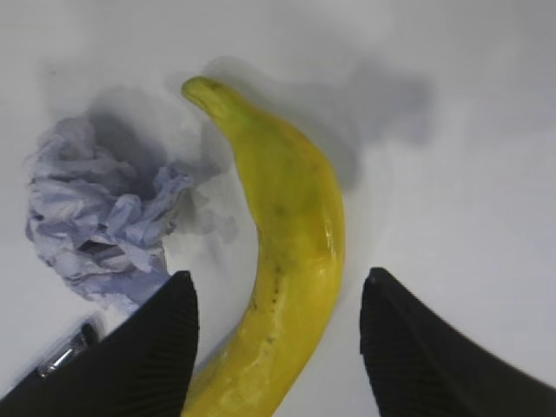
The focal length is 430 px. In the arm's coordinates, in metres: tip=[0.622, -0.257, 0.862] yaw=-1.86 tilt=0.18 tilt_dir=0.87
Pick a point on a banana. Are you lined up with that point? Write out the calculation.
Banana: at (287, 175)
Going straight down, the gripper lands at: (287, 235)
Offset right in the picture ~ -0.002 m
Offset up in the picture ~ 0.019 m
Picture right, in the arm's axes = (cos(yaw), sin(yaw)) = (cos(-1.86), sin(-1.86)) = (-0.285, -0.958)
Picture up, in the arm's axes = (-sin(yaw), cos(yaw)) = (0.958, -0.285)
Move = offset right * picture right + offset up * picture up = -0.002 * (-0.285, -0.958) + 0.019 * (0.958, -0.285) = (0.019, -0.003) m
New position = tip + move = (0.622, -0.257) + (0.019, -0.003) = (0.641, -0.260) m
Distance to move = sqrt(0.019**2 + (-0.003)**2) = 0.019 m
Lined up (within 0.02 m)? 0.019 < 0.02, so yes
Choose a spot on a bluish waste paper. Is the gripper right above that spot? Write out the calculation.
Bluish waste paper: at (93, 230)
Going straight down, the gripper lands at: (287, 235)
Offset right in the picture ~ -0.071 m
Offset up in the picture ~ -0.001 m
Picture right, in the arm's axes = (cos(yaw), sin(yaw)) = (cos(-1.86), sin(-1.86)) = (-0.285, -0.958)
Picture up, in the arm's axes = (-sin(yaw), cos(yaw)) = (0.958, -0.285)
Move = offset right * picture right + offset up * picture up = -0.071 * (-0.285, -0.958) + (-0.001) * (0.958, -0.285) = (0.019, 0.068) m
New position = tip + move = (0.622, -0.257) + (0.019, 0.068) = (0.641, -0.189) m
Distance to move = sqrt(0.019**2 + 0.068**2) = 0.071 m
Lined up (within 0.02 m)? 0.071 >= 0.02, so no
